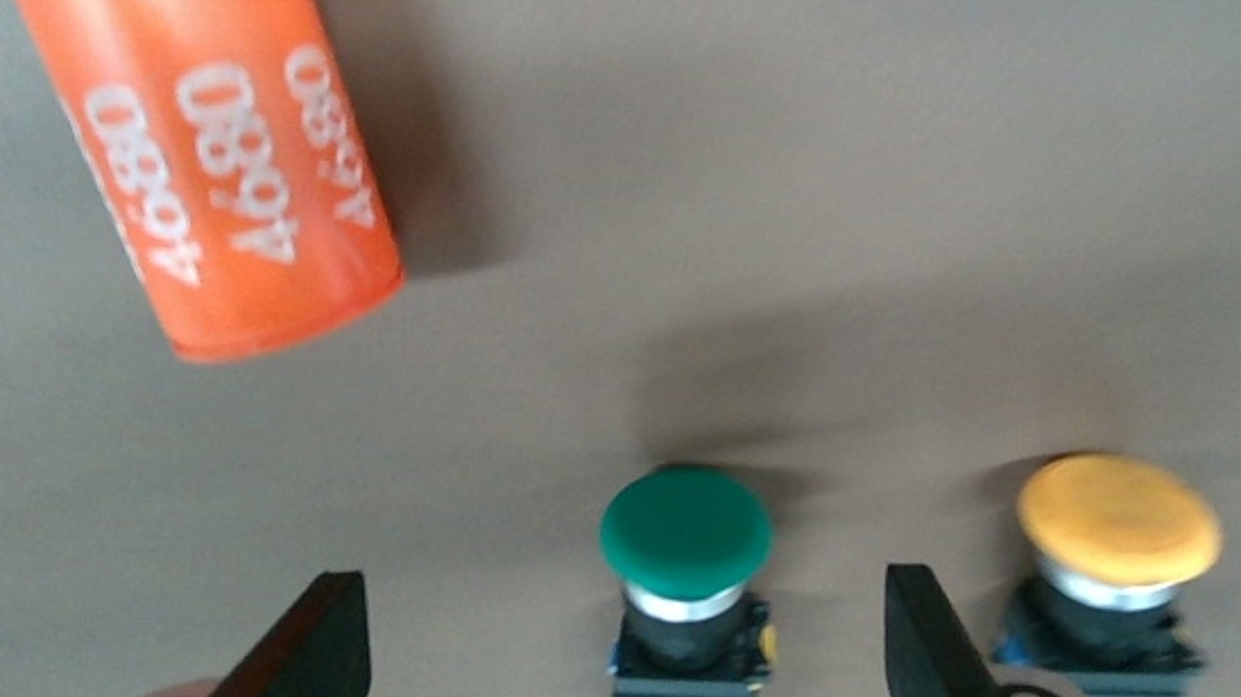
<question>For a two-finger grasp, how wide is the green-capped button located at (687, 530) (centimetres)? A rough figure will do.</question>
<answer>Roughly 4 centimetres.</answer>
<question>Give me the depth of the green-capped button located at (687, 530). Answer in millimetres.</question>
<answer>Roughly 196 millimetres.</answer>
